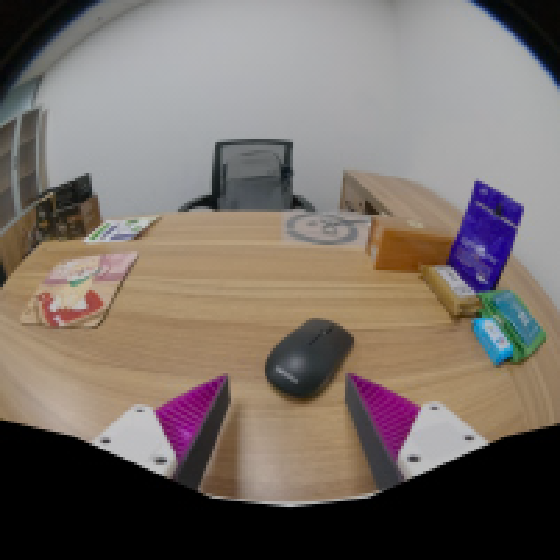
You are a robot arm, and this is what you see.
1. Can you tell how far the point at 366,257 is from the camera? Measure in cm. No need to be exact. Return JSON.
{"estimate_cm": 43}
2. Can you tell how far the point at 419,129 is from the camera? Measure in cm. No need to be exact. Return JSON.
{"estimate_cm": 108}
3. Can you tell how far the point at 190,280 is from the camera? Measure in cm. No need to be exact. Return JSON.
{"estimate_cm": 35}
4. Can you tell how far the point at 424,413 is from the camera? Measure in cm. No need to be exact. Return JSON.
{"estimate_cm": 9}
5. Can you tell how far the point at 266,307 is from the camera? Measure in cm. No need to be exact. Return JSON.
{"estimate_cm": 31}
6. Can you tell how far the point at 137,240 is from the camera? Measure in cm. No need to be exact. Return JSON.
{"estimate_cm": 47}
